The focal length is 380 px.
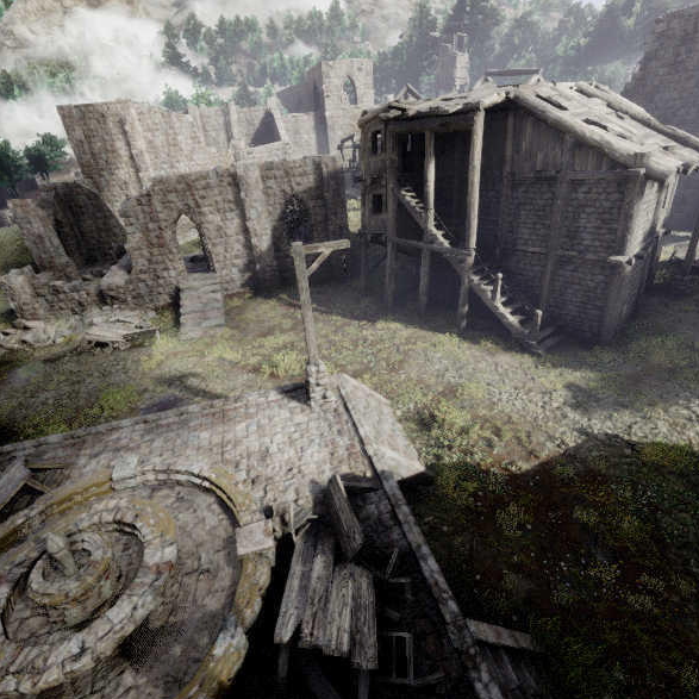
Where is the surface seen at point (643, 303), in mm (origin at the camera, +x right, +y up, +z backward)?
(13288, 2097, -17595)

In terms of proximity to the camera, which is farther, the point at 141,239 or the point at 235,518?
the point at 141,239

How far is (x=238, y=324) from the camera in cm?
2198

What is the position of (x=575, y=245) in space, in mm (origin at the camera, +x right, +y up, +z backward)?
(8990, 4122, -15428)

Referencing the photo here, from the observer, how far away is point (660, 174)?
1271 cm

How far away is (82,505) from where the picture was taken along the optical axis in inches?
325

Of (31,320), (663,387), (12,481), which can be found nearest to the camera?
(12,481)

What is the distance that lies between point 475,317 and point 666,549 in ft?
41.3

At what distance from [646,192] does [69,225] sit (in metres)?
35.7

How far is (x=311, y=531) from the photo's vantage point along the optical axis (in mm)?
7656

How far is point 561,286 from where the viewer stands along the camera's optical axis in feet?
53.6

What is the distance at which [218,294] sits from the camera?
23029 millimetres

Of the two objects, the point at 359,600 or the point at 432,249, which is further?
the point at 432,249

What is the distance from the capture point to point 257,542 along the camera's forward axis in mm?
6811

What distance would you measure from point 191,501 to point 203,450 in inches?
90.2

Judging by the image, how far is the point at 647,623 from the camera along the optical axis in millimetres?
7414

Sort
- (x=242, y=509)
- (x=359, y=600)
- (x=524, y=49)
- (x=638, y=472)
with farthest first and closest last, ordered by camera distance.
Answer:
1. (x=524, y=49)
2. (x=638, y=472)
3. (x=242, y=509)
4. (x=359, y=600)

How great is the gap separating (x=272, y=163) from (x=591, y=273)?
17.7m

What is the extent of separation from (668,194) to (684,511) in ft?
43.4

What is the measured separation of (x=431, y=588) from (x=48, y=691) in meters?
5.92

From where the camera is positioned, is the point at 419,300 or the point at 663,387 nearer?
the point at 663,387

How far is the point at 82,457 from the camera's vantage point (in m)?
10.4

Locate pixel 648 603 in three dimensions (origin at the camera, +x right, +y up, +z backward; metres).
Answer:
(5.97, -5.08, -7.75)
